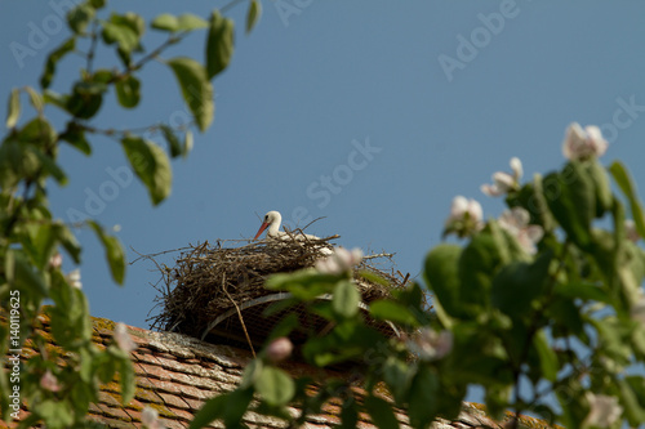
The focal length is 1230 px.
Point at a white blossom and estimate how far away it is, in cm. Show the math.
Position in the image: (339, 260)
Edges: (316, 268), (361, 253)
Apparent span = √((361 - 316)² + (268 - 253)²) = 47 px
Physical span ≈ 4.1 cm
Depth = focal length · physical span / apparent span = 1230 · 4.1 / 47 = 107.3 cm
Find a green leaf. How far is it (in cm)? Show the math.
Position in the image: (480, 269)
Edges: (470, 313), (490, 233)
Apparent span = √((490 - 470)² + (313 - 233)²) = 82 px
Physical span ≈ 6.7 cm
Depth = focal length · physical span / apparent span = 1230 · 6.7 / 82 = 100.5 cm
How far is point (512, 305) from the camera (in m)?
0.966
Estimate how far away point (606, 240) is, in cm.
98.7
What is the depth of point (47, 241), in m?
1.064
